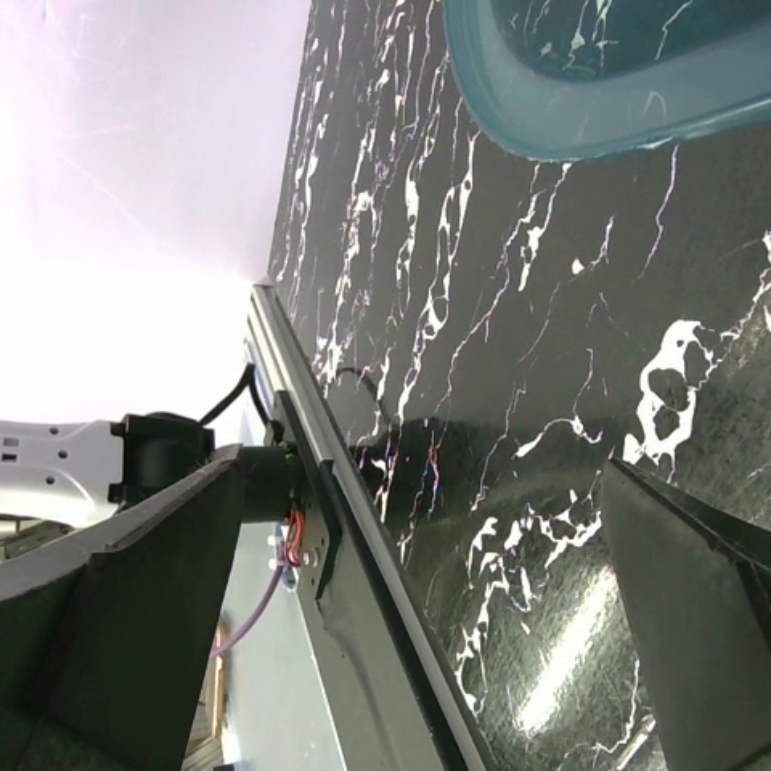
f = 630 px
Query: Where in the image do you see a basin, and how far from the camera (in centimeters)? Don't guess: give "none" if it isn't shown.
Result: column 678, row 97, 9.4 cm
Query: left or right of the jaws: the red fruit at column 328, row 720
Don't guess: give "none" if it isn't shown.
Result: none
